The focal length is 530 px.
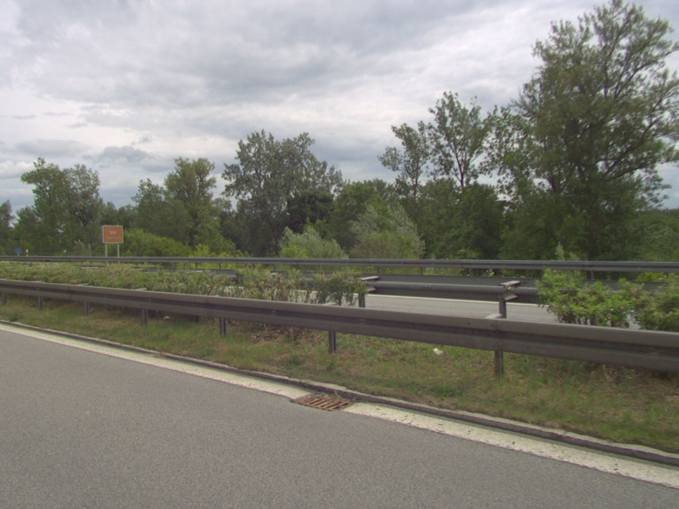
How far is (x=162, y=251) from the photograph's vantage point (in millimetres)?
38203

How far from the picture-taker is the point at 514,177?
50.6 m

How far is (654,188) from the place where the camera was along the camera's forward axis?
5243 centimetres

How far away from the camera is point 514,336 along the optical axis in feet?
16.9

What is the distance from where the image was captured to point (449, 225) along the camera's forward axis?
2453 inches

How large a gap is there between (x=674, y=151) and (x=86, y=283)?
4463 centimetres

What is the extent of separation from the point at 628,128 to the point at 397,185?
2927cm

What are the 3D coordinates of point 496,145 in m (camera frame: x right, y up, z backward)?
(15.92, 10.96, -57.78)

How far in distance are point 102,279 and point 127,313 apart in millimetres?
1039

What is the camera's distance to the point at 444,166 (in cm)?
6056

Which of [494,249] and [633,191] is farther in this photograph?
[494,249]

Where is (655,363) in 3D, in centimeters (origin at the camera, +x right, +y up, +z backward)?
(240, -81, -450)

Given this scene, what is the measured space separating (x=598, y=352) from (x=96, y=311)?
9045mm

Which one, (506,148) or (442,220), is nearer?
(506,148)

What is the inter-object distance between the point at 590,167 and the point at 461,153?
70.6ft

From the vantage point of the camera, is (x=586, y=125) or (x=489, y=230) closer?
(x=586, y=125)

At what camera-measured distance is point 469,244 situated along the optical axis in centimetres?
5275

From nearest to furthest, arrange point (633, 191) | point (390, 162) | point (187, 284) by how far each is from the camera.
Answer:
1. point (187, 284)
2. point (633, 191)
3. point (390, 162)

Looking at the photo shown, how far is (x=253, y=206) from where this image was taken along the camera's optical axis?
215 feet

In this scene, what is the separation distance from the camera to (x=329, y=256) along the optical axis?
96.1ft

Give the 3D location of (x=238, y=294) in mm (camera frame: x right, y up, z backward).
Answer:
(-1539, -598, -7955)

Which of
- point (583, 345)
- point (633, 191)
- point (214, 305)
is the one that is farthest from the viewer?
point (633, 191)

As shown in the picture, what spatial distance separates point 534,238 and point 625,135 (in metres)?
9.14
